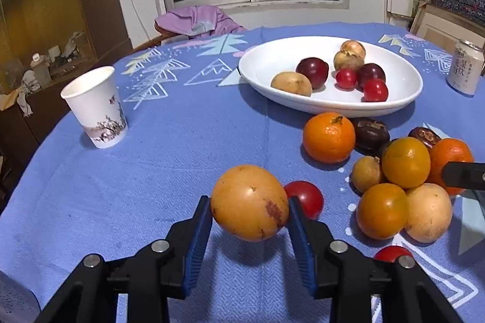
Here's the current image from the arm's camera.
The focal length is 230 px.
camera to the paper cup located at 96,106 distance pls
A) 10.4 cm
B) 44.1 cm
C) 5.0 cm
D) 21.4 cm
D)

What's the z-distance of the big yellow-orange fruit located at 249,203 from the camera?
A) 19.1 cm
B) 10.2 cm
B)

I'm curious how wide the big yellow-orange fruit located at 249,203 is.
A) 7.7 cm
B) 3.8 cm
B)

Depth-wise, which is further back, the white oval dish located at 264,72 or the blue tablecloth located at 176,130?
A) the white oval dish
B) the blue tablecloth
A)

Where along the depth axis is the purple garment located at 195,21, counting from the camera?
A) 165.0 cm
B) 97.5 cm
B)

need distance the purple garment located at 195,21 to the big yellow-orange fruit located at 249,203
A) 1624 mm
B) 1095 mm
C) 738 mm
B)

